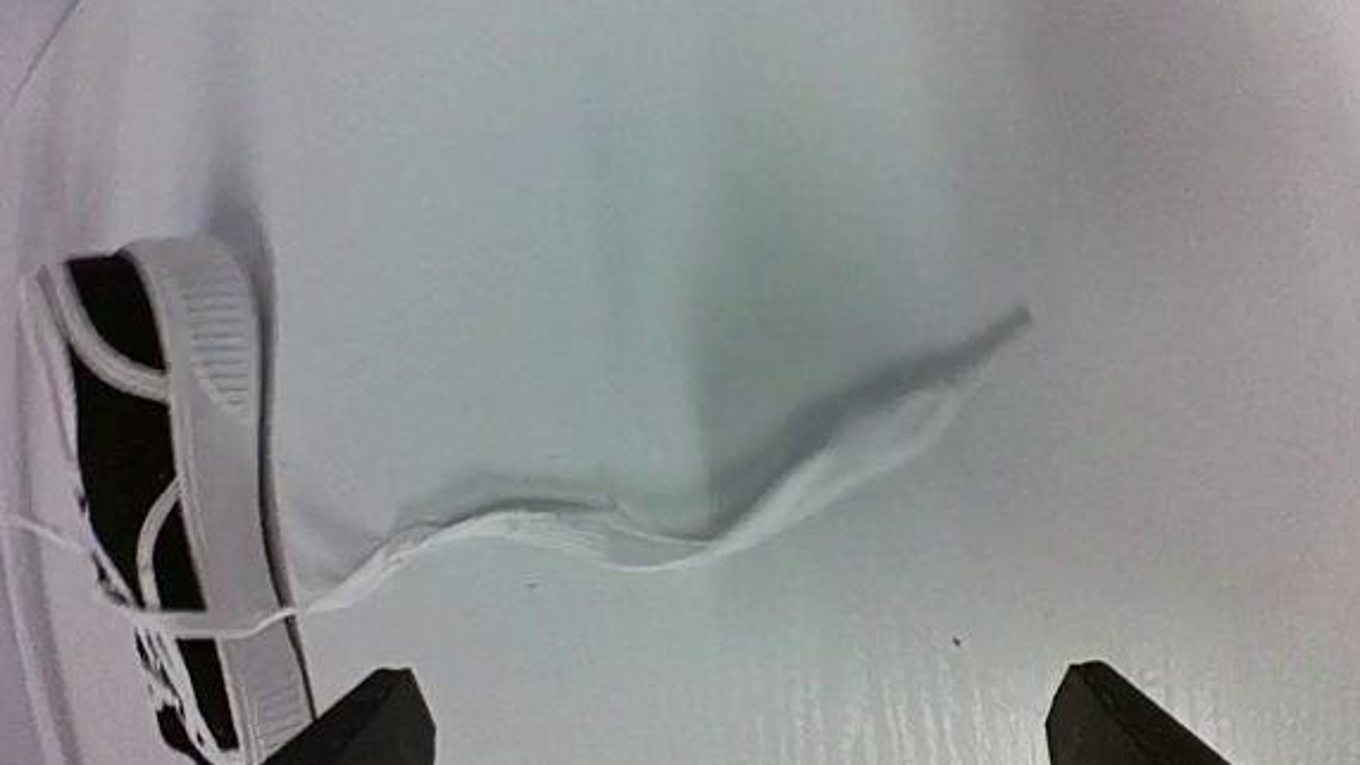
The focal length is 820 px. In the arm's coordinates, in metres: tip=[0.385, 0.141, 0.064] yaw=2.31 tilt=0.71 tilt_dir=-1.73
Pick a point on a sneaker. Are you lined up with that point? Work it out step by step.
Sneaker: pixel (146, 332)
Where the gripper would land, going straight down: (905, 587)
Error right in the picture ≈ -0.231 m
Error up in the picture ≈ 0.055 m
Picture right, in the arm's axes = (cos(yaw), sin(yaw)) = (cos(2.31), sin(2.31)) = (-0.674, 0.739)
Picture up, in the arm's axes = (-sin(yaw), cos(yaw)) = (-0.739, -0.674)
Move = error right × picture right + error up × picture up = -0.231 × (-0.674, 0.739) + 0.055 × (-0.739, -0.674) = (0.115, -0.208) m
Goal = tip + move = (0.385, 0.141) + (0.115, -0.208) = (0.500, -0.067) m
Distance to move = √(0.115² + (-0.208)²) = 0.238 m
Lined up (within 0.02 m)? 0.238 ≥ 0.02, so no
